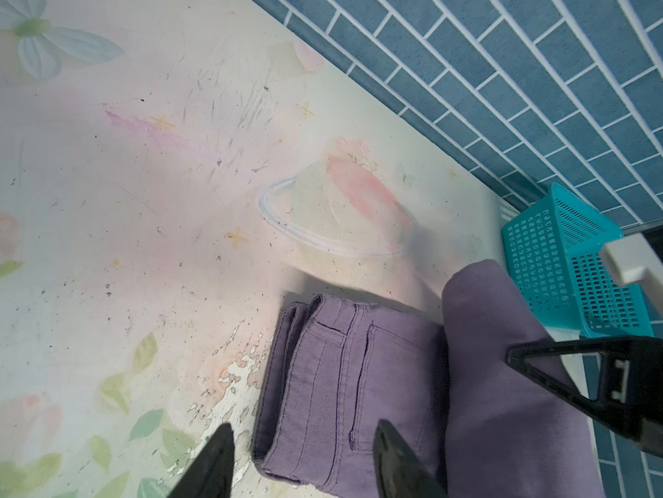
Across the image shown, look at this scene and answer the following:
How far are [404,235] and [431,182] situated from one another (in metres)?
0.141

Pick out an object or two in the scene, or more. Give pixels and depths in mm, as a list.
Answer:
- teal perforated basket [552, 267]: 516 mm

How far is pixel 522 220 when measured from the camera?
586mm

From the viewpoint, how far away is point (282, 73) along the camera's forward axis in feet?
1.301

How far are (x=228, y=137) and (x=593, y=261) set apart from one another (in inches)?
32.97

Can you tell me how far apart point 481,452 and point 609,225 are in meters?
0.695

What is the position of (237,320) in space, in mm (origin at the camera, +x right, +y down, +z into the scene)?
(-96, 68, 270)

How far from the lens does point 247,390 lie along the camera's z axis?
25.8 centimetres

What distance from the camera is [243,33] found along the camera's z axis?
1.238 feet

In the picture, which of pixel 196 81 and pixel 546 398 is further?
pixel 196 81

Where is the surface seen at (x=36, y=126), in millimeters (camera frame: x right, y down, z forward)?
(-252, -98, 219)

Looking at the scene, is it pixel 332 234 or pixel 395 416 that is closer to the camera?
pixel 395 416

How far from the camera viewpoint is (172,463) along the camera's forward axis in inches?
8.29

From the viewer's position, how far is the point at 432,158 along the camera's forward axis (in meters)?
0.551

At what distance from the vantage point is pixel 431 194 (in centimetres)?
52.0

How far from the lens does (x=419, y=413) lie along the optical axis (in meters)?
0.331

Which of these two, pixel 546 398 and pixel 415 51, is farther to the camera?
pixel 415 51

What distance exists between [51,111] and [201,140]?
0.125m
